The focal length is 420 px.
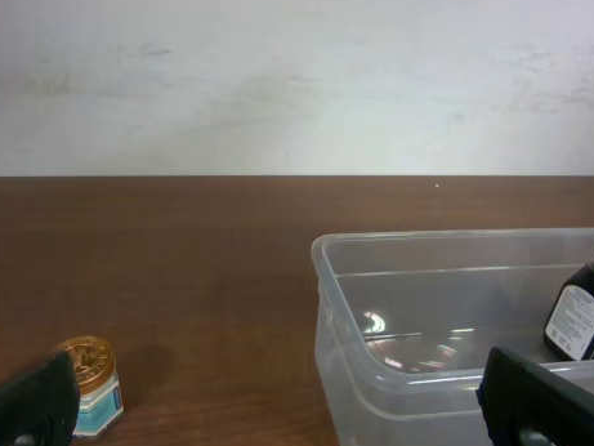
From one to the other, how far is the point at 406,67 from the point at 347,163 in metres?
0.16

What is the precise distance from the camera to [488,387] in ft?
0.31

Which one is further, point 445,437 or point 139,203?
point 139,203

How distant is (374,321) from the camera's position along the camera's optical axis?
33.7 cm

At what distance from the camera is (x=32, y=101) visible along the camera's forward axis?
20.46 inches

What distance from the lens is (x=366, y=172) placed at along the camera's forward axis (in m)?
0.67

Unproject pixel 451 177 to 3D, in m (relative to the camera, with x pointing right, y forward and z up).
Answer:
(0.258, 0.706, 0.077)

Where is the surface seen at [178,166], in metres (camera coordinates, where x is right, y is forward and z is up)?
(-0.172, 0.601, 0.081)

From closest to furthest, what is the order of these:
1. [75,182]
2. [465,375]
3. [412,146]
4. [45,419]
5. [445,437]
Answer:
[45,419] < [465,375] < [445,437] < [75,182] < [412,146]

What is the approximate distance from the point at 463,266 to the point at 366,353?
0.16 meters

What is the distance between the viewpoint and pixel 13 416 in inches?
2.81

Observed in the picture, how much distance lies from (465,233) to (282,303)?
0.17m

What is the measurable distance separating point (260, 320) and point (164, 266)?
0.401 ft

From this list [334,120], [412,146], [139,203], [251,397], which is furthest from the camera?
[412,146]

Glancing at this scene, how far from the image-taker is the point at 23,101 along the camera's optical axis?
51.7 cm

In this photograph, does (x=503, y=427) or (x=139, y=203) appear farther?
(x=139, y=203)

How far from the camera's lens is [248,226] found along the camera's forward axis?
500 millimetres

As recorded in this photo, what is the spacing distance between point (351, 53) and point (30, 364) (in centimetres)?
51.7

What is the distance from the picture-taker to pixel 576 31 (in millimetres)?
639

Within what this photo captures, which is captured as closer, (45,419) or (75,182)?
(45,419)

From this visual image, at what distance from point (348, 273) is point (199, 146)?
369 millimetres

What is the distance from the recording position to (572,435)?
2.68 inches

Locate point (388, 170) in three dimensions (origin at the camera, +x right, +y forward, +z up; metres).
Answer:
(0.147, 0.679, 0.084)
